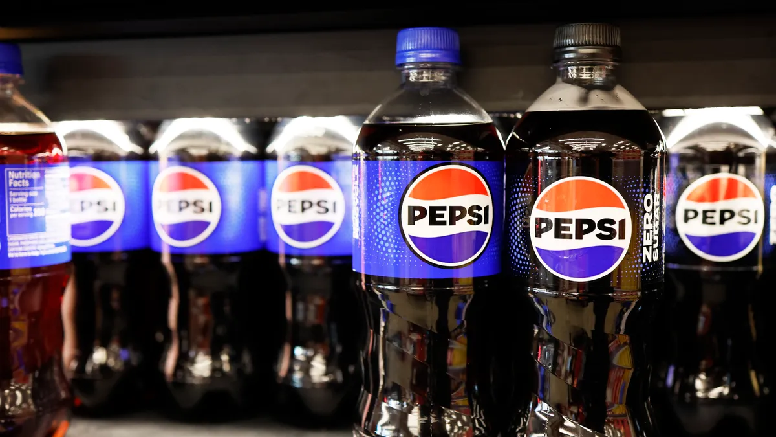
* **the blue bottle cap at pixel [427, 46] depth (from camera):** 53.1 cm
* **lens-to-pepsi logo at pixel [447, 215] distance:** 50.5 cm
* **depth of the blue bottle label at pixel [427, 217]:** 50.6 cm
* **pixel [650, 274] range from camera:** 50.4 cm
